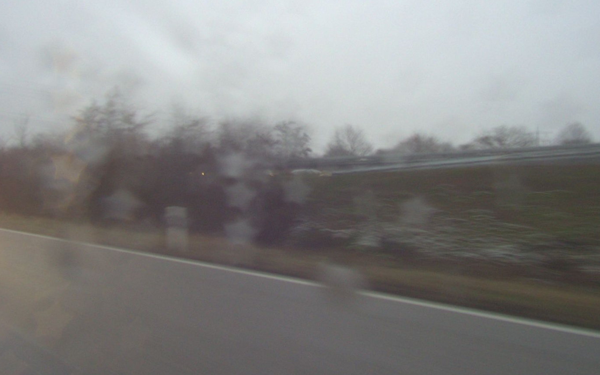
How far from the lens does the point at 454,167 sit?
17.9 metres

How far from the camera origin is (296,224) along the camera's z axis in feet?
64.7

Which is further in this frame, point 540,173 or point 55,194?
point 55,194

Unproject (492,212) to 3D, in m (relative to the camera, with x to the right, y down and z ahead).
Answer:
(6.45, 0.81, 15.20)

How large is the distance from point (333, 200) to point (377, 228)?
335cm

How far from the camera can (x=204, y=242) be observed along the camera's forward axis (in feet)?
36.2

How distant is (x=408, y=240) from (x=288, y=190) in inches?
273

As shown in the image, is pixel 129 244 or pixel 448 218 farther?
pixel 448 218

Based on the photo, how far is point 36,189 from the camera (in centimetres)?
2305

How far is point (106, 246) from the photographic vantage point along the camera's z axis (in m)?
10.7

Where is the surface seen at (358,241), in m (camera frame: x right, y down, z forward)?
(2.17, 2.01, 16.74)

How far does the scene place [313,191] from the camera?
71.5 feet

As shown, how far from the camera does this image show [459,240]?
48.7ft

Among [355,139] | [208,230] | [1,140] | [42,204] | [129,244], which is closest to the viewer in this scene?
[129,244]

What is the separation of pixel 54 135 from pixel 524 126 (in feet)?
83.4

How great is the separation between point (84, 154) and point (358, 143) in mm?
54249

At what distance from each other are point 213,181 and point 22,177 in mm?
17307

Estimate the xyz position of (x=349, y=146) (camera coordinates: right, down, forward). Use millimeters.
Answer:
(8041, -6549, 72085)

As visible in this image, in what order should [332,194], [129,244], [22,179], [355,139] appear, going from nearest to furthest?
1. [129,244]
2. [332,194]
3. [22,179]
4. [355,139]

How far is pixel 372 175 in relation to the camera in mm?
20408

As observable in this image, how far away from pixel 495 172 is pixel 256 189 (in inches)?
355

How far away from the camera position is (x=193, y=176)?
17659 mm

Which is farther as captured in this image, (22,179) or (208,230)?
(22,179)
